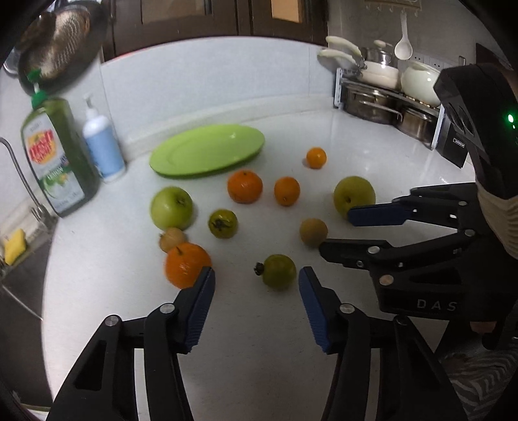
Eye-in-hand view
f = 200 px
Operator: Is the width of the small green fruit above 10 millimeters? Format: JSON
Robot: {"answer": true}
Operator: Please tell me the depth of the small green fruit as seen from the camera. (in mm) No need to be exact. Format: JSON
Robot: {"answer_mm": 147}
